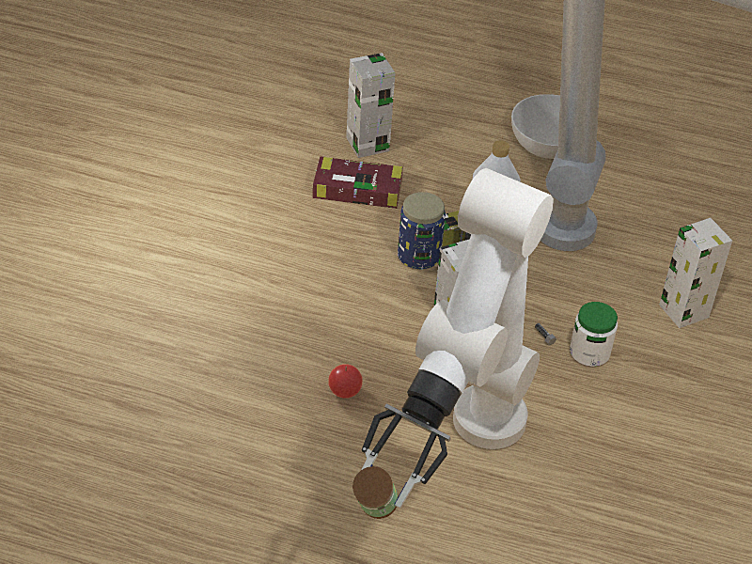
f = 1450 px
How far apart are the jar seen at 421,230 and the box seen at 357,182 in real space, point to point? (in centimetres) No need to be exact. Return JSON.
Answer: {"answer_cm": 25}
check: width of the jar seen at 421,230 < 5.1 centimeters? Return JSON.
Answer: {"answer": false}
Give an estimate of the overall length of the box seen at 357,182. (in centimetres) No need to be exact. Return JSON.
Answer: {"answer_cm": 17}
How long do you think the jar seen at 421,230 is? (in centimetres) No need to be exact. Return JSON.
Answer: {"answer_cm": 15}
the depth at the box seen at 357,182? (in centimetres) No need to be exact. Return JSON.
Answer: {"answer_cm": 295}
Estimate depth: the jar seen at 421,230. (in centimetres) No need to be exact. Return JSON.
Answer: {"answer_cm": 276}
